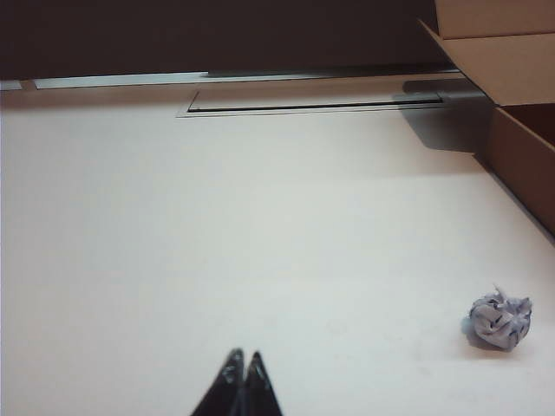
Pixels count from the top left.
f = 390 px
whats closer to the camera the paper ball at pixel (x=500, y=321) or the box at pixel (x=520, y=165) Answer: the paper ball
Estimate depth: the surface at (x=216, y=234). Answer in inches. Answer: approx. 13.6 inches
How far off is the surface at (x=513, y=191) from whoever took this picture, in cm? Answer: approx. 37.3 centimetres
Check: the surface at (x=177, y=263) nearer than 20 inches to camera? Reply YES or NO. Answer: YES
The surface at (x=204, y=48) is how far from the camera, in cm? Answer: approx. 65.1 centimetres
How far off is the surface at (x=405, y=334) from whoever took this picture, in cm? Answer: approx. 25.2 centimetres
